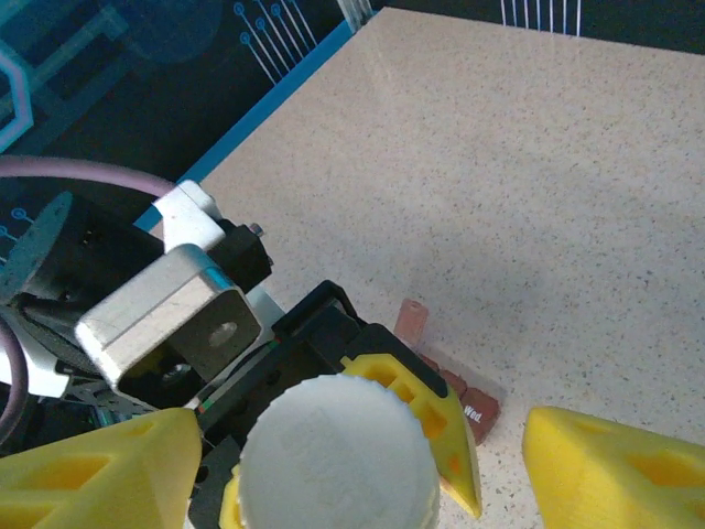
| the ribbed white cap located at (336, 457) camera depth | 0.084 meters. |
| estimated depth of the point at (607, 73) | 0.487 meters. |
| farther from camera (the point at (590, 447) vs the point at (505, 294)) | The point at (505, 294). |
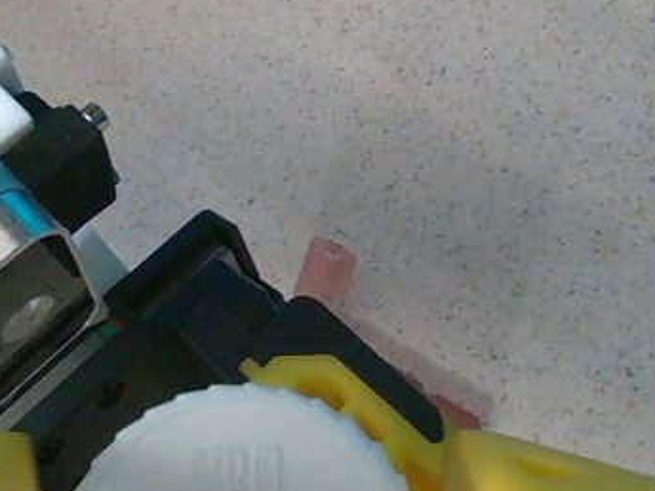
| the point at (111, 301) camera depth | 0.165 meters. |
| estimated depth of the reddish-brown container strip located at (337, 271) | 0.418 meters. |
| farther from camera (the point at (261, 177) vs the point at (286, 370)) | The point at (261, 177). |
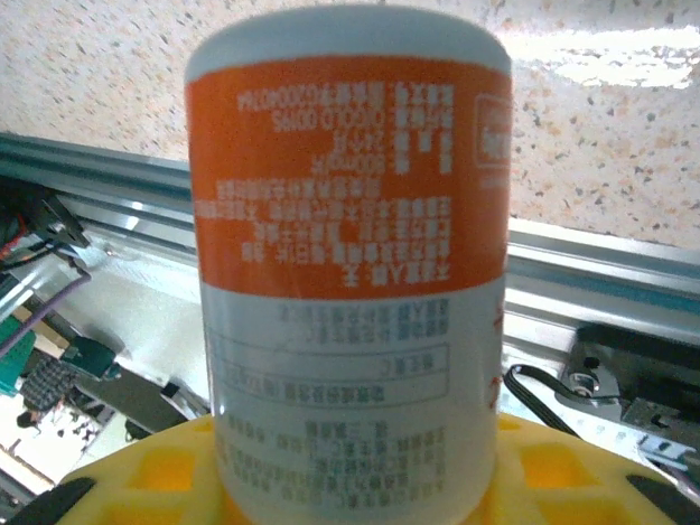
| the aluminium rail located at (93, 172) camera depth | 0.321 meters. |
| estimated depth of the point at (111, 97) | 0.233 meters. |
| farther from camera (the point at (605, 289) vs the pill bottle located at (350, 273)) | The point at (605, 289). |
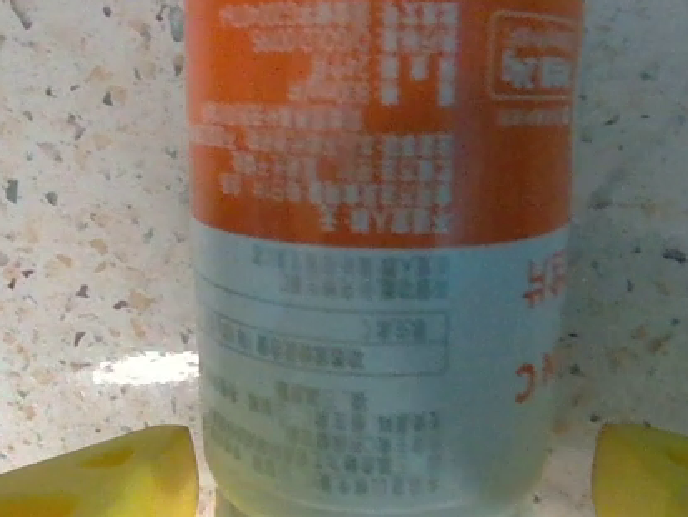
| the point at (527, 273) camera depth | 0.062 meters. |
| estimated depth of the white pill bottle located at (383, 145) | 0.056 meters. |
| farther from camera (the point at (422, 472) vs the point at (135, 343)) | The point at (135, 343). |
